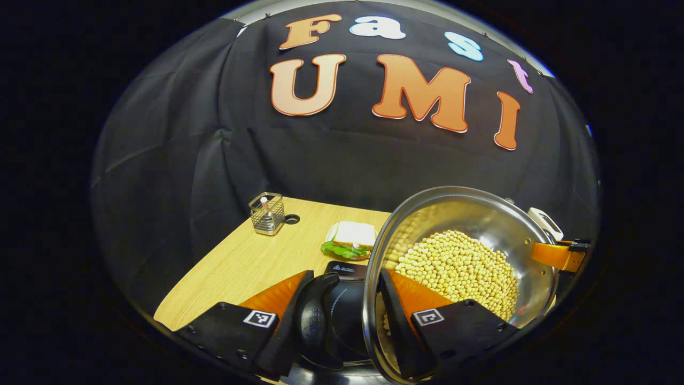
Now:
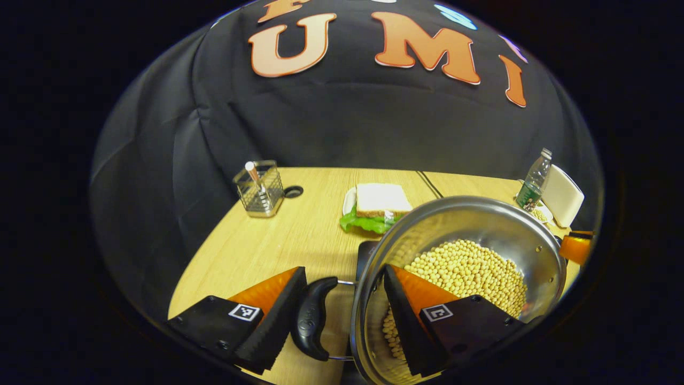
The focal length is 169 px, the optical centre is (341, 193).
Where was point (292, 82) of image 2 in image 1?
[302, 122]
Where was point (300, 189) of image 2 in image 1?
[297, 218]
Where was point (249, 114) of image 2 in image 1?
[264, 146]
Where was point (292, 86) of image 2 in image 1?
[303, 129]
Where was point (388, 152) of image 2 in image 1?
[376, 193]
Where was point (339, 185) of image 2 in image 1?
[328, 219]
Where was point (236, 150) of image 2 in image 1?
[250, 174]
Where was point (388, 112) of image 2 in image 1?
[379, 160]
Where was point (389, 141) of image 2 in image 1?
[377, 184]
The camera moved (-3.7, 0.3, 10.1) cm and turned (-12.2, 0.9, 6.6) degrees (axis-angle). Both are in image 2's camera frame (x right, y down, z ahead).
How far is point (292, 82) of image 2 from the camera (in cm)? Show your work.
Same point in image 1: (302, 122)
Lens distortion: too large to triangulate
Depth ~ 38.8 cm
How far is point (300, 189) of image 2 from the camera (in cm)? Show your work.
Same point in image 1: (297, 218)
Lens distortion: small
Corrected for the turn = (297, 218) rotated by (12.2, -0.9, -6.6) degrees = (296, 187)
Parallax in x = 296 - 300 = -4 px, too small to triangulate
Depth ~ 45.4 cm
